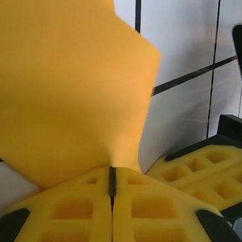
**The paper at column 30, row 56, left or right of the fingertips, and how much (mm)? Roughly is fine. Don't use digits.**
Left by nineteen millimetres

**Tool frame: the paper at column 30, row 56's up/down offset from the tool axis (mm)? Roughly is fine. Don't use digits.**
Up by fifty-one millimetres

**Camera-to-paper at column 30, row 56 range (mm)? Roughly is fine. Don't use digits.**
Sixty millimetres

